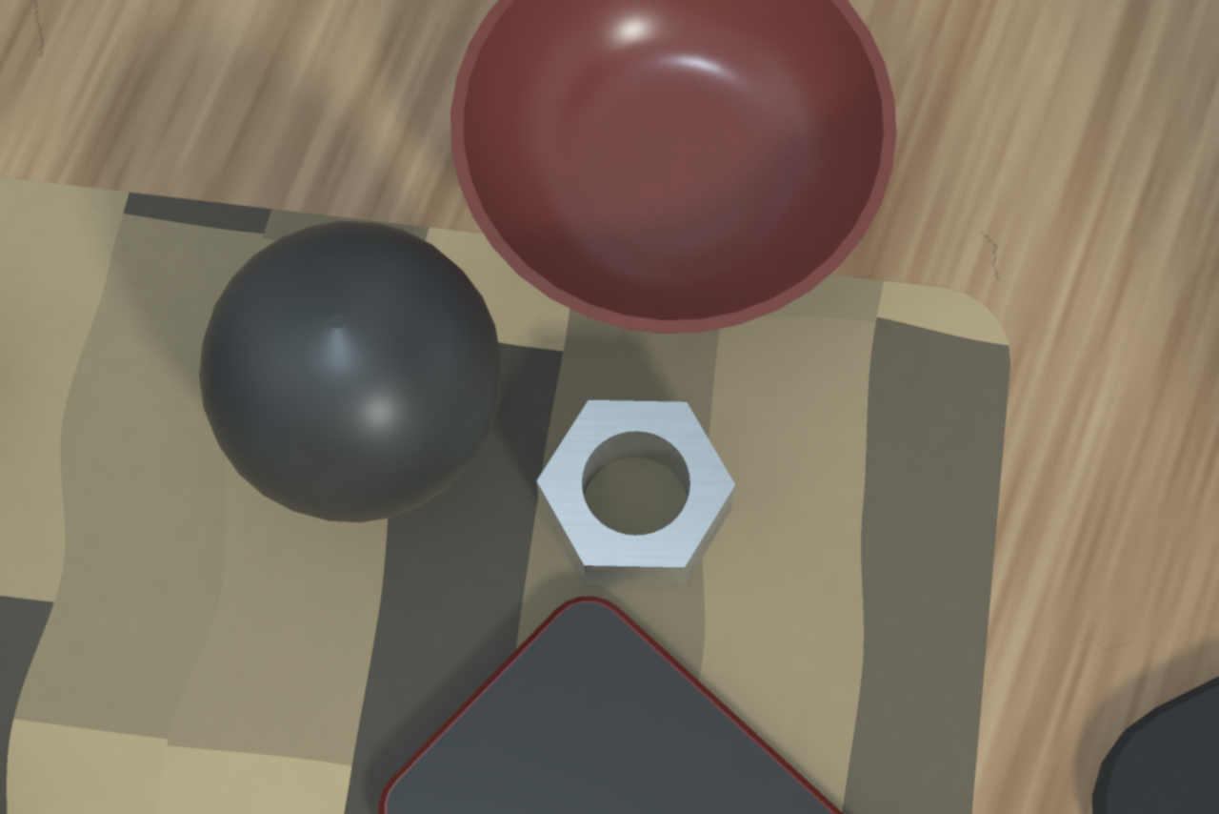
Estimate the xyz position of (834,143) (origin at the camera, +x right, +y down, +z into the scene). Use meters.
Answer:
(0.053, -0.062, 0.643)

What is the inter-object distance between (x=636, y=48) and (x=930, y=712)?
0.174 meters

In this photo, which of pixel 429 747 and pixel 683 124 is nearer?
pixel 429 747

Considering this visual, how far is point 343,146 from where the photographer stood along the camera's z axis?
0.657 meters

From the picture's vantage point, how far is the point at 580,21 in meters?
0.651

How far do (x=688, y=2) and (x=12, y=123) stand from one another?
0.544ft

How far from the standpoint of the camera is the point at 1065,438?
2.080 ft

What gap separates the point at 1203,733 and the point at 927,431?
9.3 centimetres

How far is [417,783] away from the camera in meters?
0.601

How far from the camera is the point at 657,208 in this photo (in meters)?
0.647

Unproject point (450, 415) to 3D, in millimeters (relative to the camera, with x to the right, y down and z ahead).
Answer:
(-34, 2, 582)

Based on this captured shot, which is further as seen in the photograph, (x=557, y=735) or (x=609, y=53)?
(x=609, y=53)

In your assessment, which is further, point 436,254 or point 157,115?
point 157,115

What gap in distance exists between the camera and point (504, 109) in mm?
643

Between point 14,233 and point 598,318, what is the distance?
0.481ft

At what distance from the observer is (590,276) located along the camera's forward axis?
63.6 cm

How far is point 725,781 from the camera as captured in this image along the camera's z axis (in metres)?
0.601
